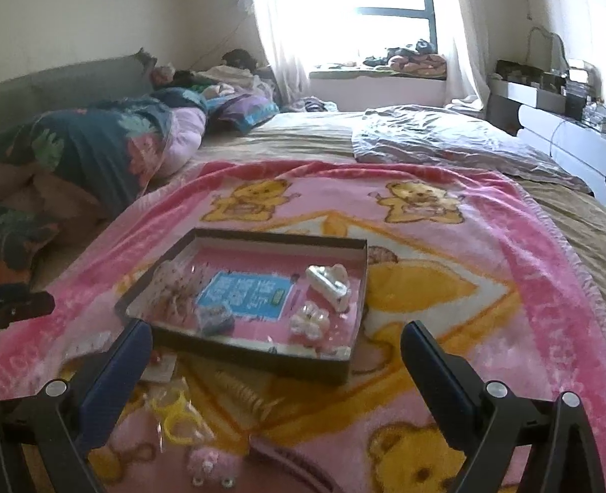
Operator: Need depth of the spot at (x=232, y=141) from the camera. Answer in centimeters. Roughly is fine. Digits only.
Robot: 125
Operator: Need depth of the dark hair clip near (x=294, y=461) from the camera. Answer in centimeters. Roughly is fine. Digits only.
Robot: 20
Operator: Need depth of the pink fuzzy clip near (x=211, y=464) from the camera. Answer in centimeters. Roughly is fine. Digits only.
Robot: 19
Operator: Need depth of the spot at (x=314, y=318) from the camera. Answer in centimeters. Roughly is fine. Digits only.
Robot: 34
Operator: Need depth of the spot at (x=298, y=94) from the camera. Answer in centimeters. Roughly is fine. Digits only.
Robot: 258
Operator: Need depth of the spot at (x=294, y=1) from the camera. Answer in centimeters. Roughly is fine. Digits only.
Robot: 226
